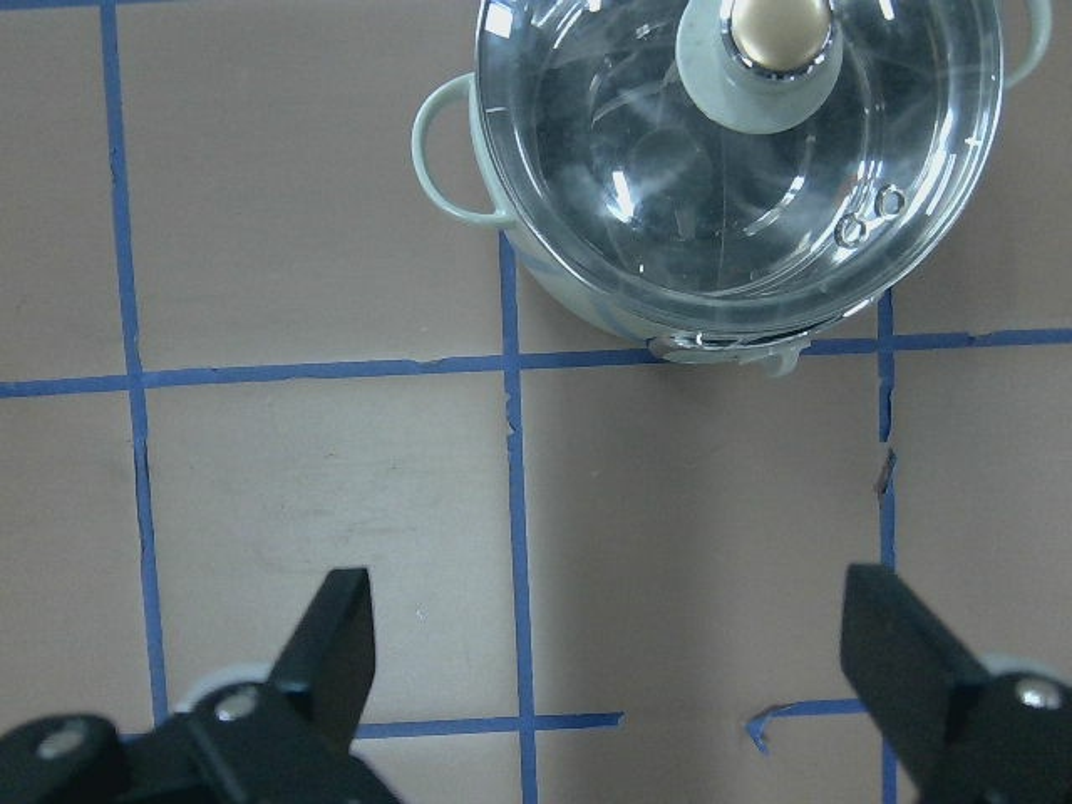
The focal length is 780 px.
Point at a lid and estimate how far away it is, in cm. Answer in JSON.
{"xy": [716, 230], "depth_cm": 43.4}
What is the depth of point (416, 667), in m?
0.507
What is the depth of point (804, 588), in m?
0.507
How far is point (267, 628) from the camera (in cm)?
50.5
